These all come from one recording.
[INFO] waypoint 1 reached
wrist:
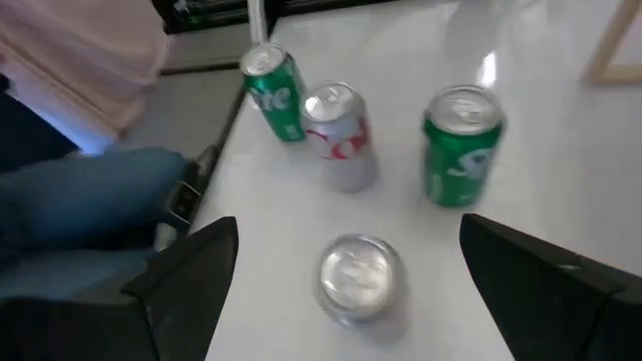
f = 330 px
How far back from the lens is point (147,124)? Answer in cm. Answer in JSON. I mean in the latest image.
{"answer_cm": 183.4}
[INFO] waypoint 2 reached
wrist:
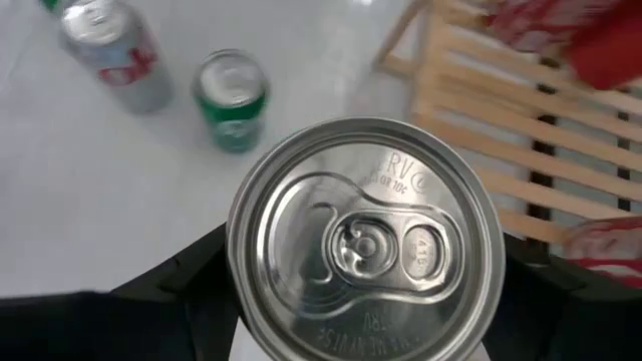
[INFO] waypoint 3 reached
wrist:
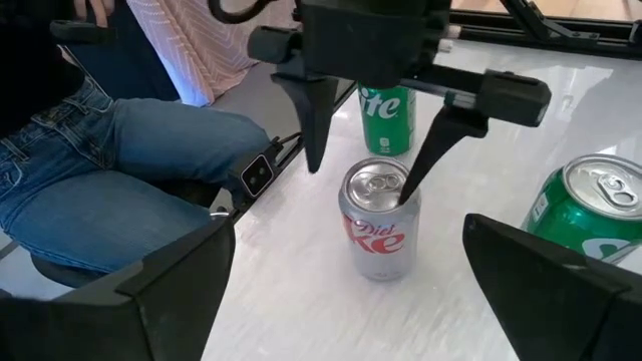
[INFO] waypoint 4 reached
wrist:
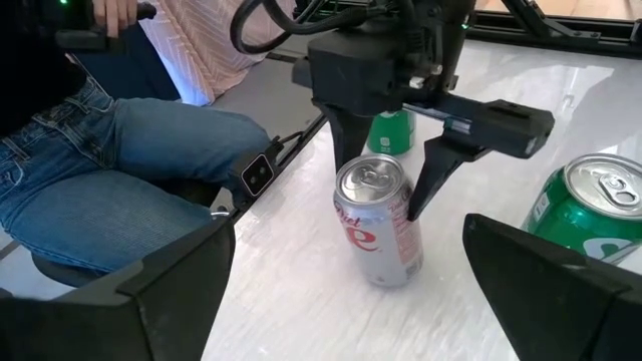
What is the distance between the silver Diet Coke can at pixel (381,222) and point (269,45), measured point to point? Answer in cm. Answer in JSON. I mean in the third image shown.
{"answer_cm": 14.6}
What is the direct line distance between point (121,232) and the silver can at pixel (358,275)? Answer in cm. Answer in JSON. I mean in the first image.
{"answer_cm": 64.4}
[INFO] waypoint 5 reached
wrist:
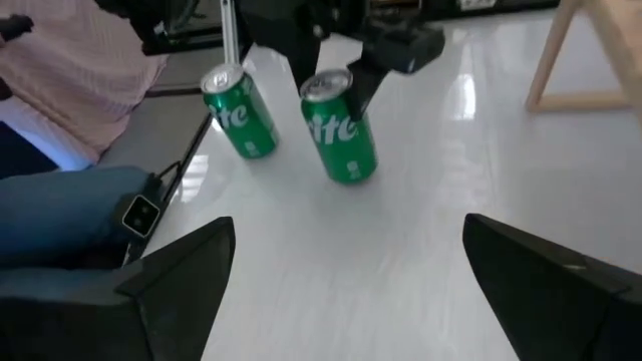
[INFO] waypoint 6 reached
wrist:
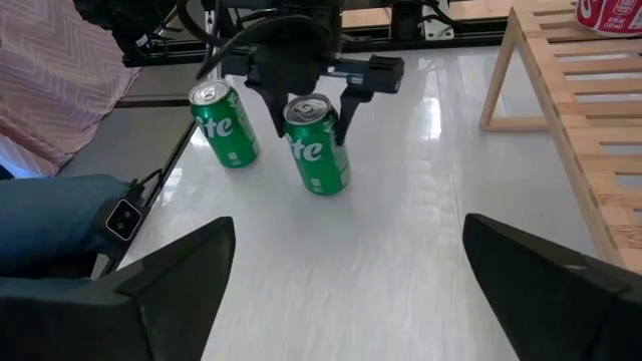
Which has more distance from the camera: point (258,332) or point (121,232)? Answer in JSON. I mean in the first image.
{"answer": "point (121,232)"}
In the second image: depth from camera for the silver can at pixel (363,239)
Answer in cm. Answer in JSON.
{"answer_cm": 6.5}
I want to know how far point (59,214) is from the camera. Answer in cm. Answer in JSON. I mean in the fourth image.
{"answer_cm": 59.2}
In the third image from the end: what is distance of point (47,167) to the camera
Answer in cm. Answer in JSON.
{"answer_cm": 62.3}
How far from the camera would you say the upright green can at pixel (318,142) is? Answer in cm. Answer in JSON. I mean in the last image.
{"answer_cm": 36.2}
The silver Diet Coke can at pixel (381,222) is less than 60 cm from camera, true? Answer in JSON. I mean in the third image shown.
{"answer": true}
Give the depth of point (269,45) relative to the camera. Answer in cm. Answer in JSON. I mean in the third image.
{"answer_cm": 20.9}
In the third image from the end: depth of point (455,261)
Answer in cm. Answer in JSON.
{"answer_cm": 32.2}
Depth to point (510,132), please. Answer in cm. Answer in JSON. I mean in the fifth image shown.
{"answer_cm": 40.4}
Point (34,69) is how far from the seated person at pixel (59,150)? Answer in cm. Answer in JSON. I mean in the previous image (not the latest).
{"answer_cm": 38.9}
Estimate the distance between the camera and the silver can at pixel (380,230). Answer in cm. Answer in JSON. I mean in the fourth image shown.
{"answer_cm": 24.8}
